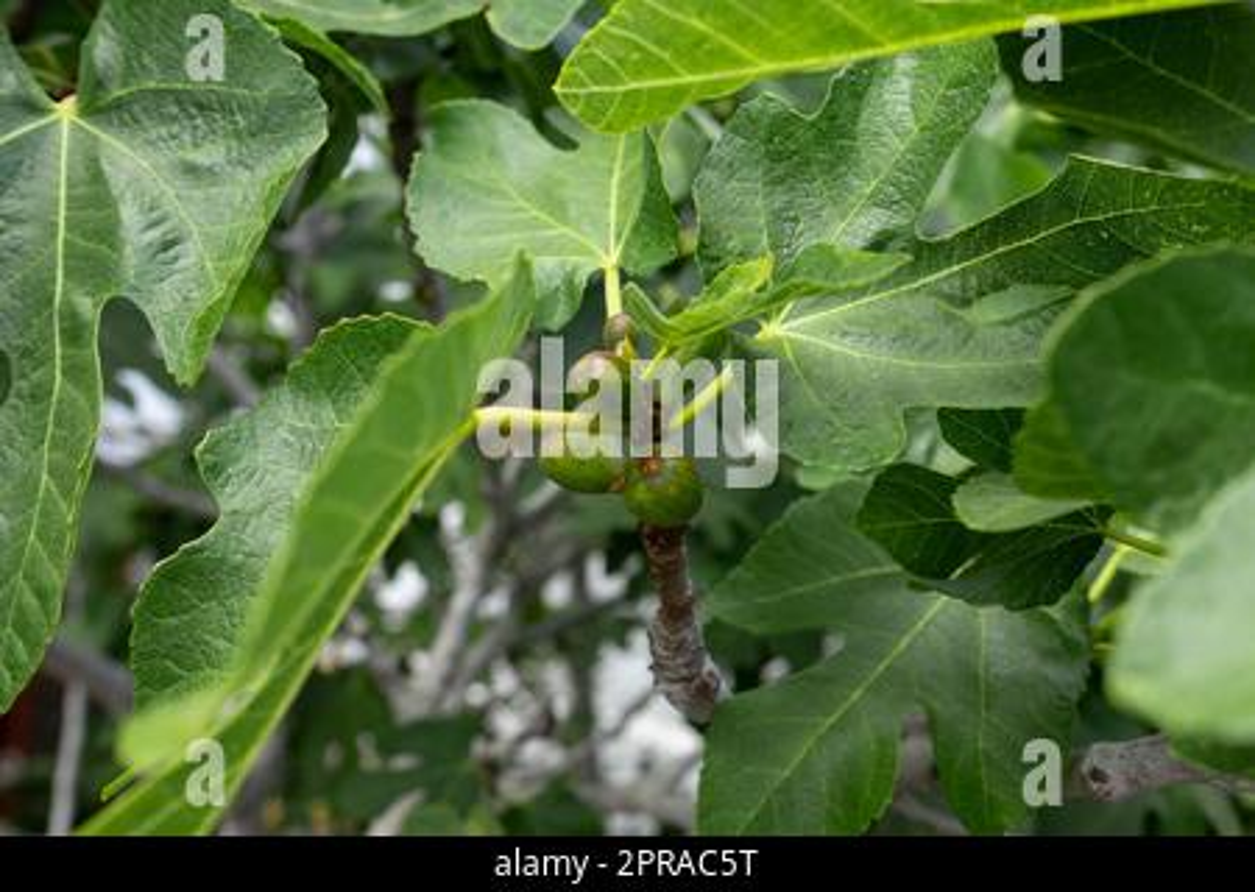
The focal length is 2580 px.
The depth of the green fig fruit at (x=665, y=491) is 0.767 m.
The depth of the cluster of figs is 0.770 m.
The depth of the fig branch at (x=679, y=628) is 0.835 m.
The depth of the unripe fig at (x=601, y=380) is 0.761 m.
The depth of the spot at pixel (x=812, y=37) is 0.729 m.
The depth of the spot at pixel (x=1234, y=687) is 0.533 m.
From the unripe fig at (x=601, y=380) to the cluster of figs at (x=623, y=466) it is 0.028 m.
